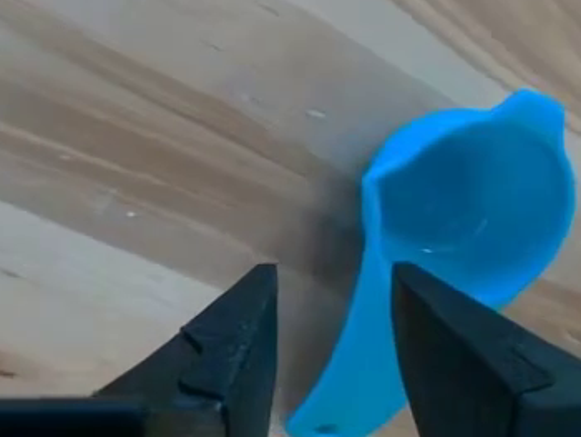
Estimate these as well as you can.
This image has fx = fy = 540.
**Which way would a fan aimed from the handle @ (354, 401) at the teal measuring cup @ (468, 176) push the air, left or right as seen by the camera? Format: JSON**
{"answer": "right"}

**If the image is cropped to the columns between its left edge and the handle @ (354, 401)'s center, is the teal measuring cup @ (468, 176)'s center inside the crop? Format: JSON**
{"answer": "no"}

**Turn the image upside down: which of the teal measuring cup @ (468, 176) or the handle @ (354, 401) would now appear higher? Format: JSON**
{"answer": "the handle"}

